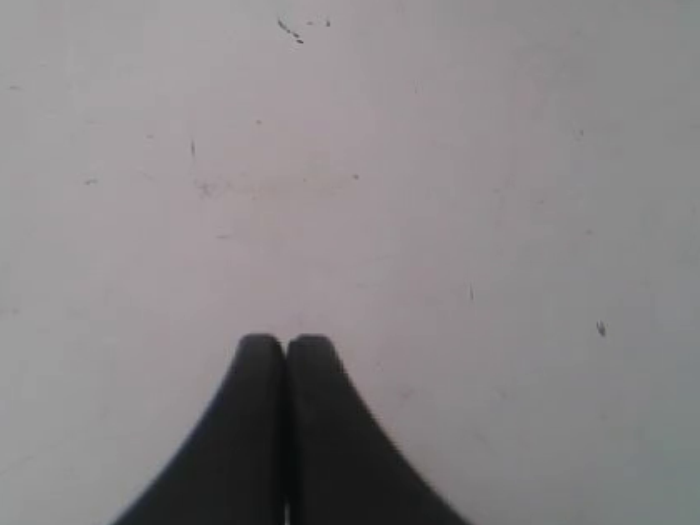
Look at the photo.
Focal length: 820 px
Of the surface at <199, 479> and the surface at <155, 387>, the one in front from the camera's view is the surface at <199, 479>.
Of the surface at <645, 132> and the surface at <152, 289>, the one in front from the camera's view is the surface at <152, 289>.
Of the surface at <542, 392> and the surface at <522, 190>, the one in front from the camera's view is the surface at <542, 392>.
The picture puts the surface at <484, 270> at a depth of 26.6 cm.
